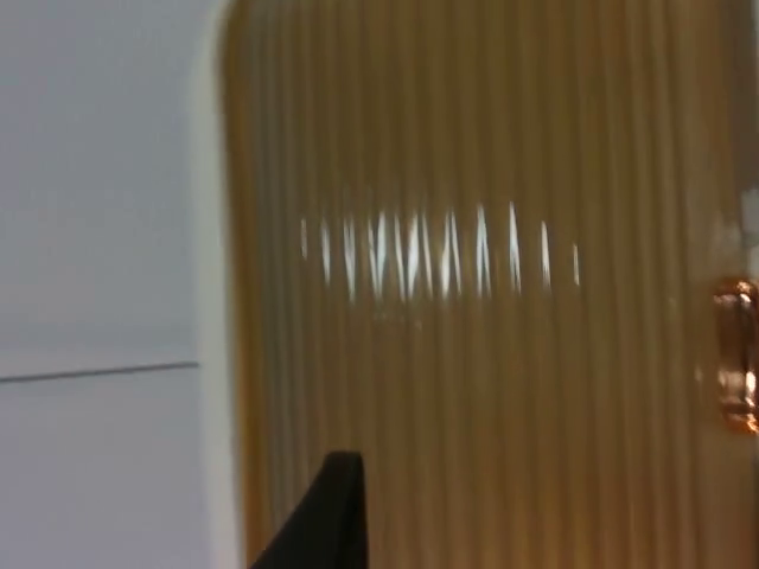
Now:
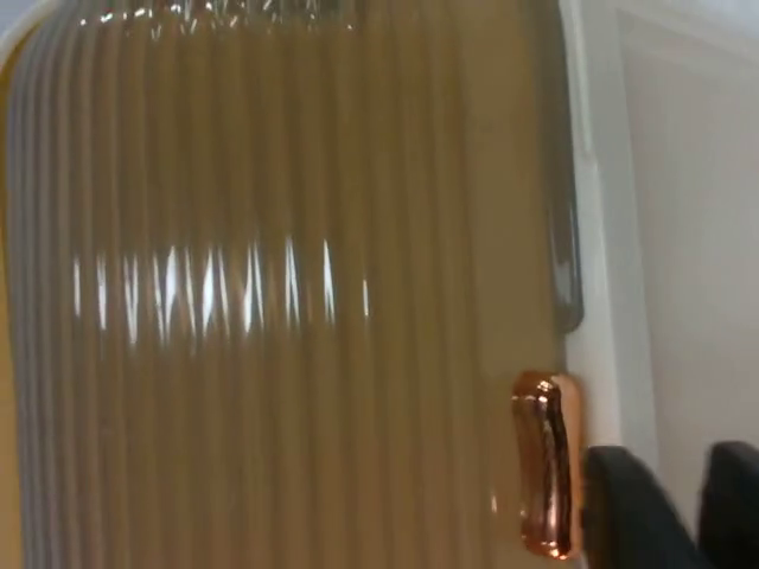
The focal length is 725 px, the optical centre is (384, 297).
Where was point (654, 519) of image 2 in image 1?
on the gripper
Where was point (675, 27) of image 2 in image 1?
out of view
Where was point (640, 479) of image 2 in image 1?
on the gripper
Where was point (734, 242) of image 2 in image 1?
out of view
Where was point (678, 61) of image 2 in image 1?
out of view
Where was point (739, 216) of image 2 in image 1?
out of view
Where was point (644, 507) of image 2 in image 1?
on the gripper
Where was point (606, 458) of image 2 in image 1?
on the gripper
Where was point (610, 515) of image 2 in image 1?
on the gripper
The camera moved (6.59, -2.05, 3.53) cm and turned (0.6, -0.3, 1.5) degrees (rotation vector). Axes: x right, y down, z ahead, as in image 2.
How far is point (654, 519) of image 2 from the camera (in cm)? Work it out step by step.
In image 1: it moves with the camera, so can't triangulate
Estimated depth: about 11.7 cm
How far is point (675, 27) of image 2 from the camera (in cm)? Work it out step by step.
In image 1: out of view, so can't triangulate
Estimated depth: about 25.4 cm
